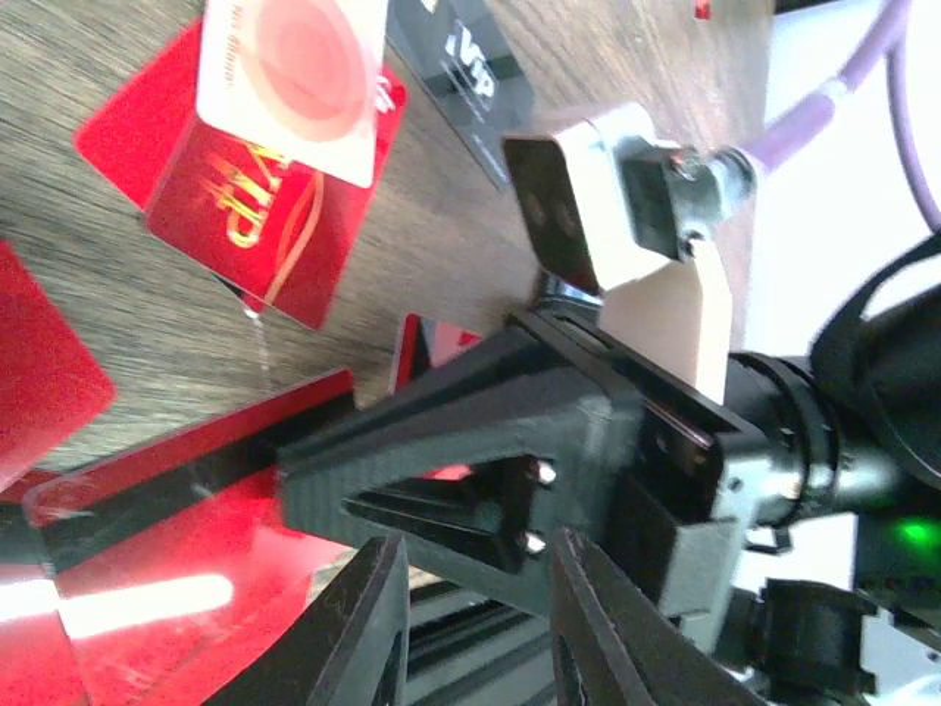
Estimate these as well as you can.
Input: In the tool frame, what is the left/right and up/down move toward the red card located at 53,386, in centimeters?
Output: 8.1 cm to the left, then 2.1 cm up
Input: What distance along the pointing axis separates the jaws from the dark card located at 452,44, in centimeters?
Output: 15.9 cm
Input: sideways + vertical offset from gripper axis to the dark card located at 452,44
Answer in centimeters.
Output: 0.9 cm to the left, then 8.7 cm up
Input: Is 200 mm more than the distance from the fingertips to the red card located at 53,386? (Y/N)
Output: Y
